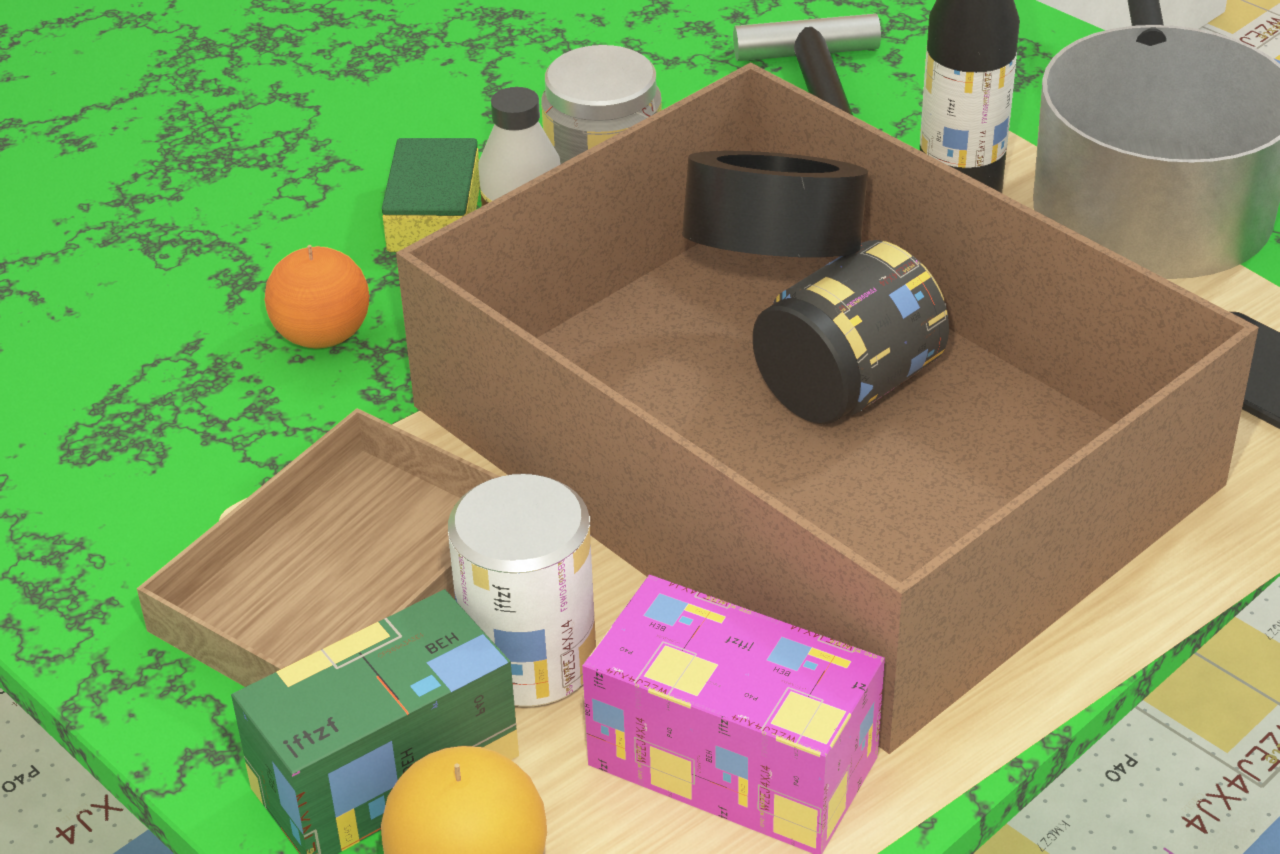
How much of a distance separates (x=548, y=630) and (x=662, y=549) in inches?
4.37

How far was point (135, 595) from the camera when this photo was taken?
1263mm

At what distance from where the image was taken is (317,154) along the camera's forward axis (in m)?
1.603

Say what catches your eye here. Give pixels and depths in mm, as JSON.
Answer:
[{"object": "can", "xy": [527, 579], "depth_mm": 1123}]

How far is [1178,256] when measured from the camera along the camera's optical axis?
145.3cm

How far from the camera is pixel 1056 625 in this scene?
122.8cm

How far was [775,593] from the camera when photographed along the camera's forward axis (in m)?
1.169

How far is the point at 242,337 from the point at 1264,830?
106.8 cm

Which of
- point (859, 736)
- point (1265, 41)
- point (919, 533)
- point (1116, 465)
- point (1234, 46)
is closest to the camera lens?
point (859, 736)

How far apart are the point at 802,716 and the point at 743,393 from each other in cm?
34.5

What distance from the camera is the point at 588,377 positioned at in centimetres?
121.4

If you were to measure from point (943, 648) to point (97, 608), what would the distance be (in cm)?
48.1

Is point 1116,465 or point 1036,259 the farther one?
point 1036,259

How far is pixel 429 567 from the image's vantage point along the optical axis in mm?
1270

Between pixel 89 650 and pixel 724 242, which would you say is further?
pixel 724 242

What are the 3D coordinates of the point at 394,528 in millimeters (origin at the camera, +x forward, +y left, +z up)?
(1296, 145, -60)

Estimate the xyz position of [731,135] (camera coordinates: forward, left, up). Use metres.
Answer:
(1.472, -0.061, 0.195)

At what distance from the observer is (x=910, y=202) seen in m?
1.396
